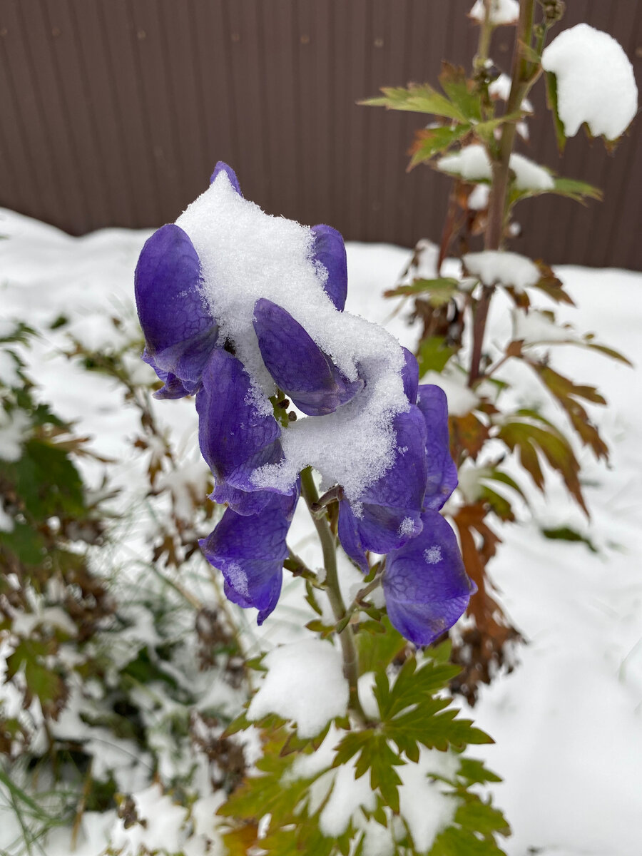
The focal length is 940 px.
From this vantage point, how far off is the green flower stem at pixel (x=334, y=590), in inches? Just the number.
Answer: 8.4
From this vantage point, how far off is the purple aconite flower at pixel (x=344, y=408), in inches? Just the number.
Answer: 6.9
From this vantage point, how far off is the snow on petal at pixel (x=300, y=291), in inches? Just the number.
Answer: 6.5
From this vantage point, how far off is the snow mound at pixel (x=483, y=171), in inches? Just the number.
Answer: 12.6
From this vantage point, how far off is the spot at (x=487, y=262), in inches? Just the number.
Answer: 12.3
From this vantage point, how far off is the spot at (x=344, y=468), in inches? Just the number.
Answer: 6.8
